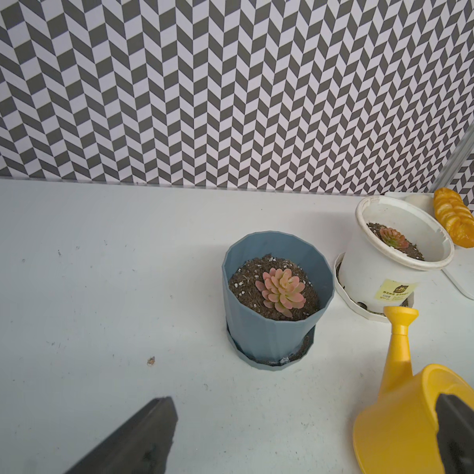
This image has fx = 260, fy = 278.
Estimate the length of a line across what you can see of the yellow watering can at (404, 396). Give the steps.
Actual size: about 12.8 cm
Edges: (353, 433), (446, 367)
Size in the image = sqrt((446 - 353)^2 + (433 - 367)^2) = 114 px
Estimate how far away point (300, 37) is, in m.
0.508
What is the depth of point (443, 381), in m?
0.255
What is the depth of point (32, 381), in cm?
30.2
